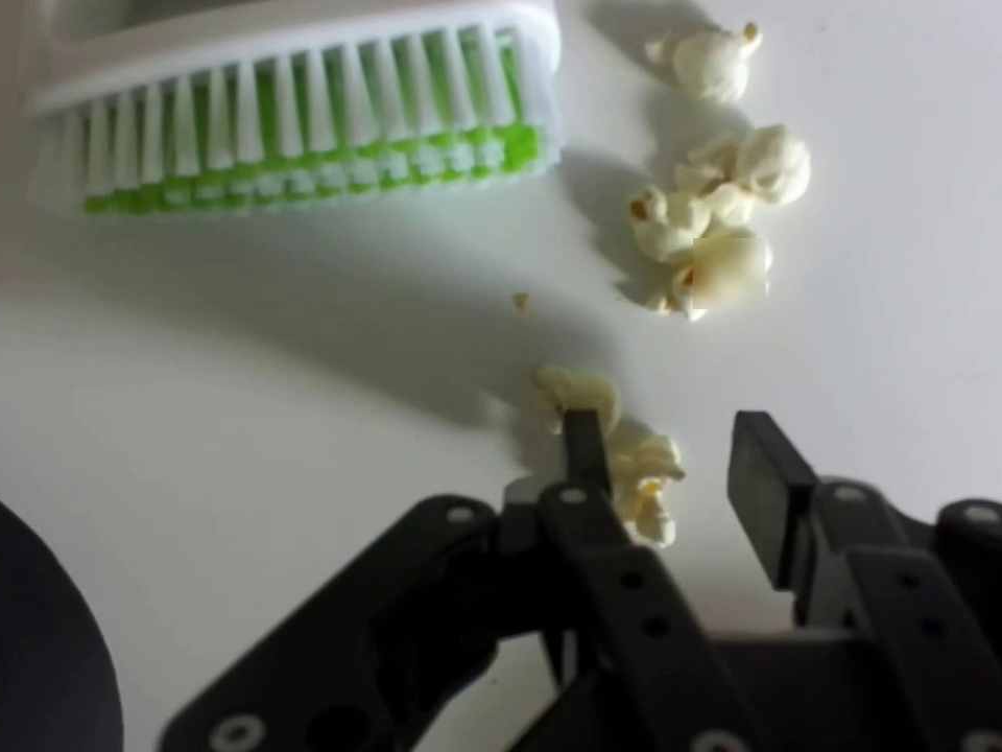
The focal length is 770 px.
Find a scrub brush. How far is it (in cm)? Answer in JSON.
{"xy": [277, 102], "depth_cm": 13.8}
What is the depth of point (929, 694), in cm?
7.6
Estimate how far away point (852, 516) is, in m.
0.120
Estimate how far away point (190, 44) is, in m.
0.137
